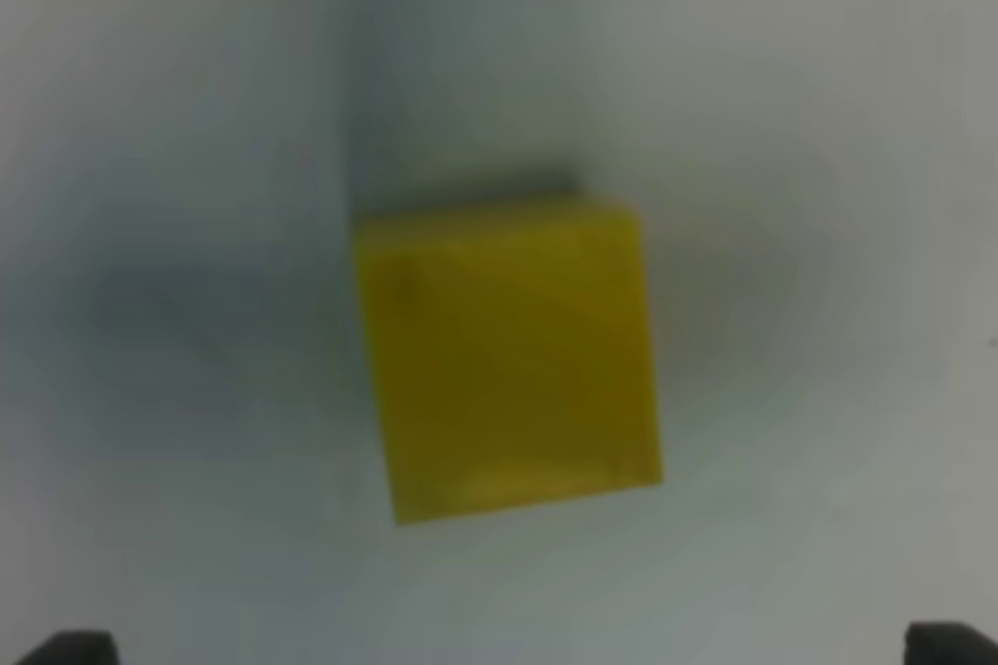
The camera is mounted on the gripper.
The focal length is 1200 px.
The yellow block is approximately 35 millimeters in width.
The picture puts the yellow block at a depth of 151 millimeters.
